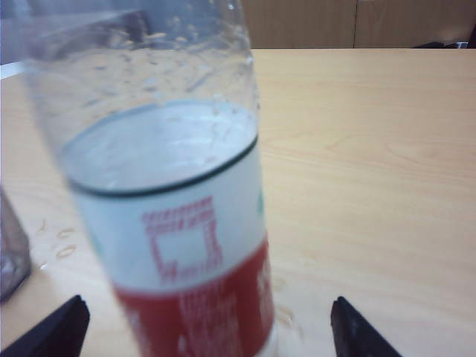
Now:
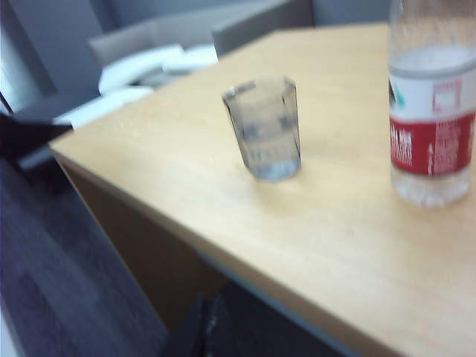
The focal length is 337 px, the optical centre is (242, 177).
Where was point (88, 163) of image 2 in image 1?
out of view
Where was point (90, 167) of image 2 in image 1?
out of view
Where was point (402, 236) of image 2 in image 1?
out of view
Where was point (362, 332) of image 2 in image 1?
out of view
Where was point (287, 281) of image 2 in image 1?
out of view
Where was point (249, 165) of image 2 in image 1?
out of view
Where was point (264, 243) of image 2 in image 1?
out of view
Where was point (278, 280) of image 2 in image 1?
out of view
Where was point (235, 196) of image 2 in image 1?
out of view
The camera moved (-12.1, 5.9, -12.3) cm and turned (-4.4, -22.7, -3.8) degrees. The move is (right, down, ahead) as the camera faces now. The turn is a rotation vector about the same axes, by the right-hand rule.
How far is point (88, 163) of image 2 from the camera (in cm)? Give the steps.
In image 1: out of view, so can't triangulate
Depth by eye ≈ 58.0 cm
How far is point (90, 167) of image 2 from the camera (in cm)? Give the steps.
In image 1: out of view, so can't triangulate
Depth by eye ≈ 56.3 cm
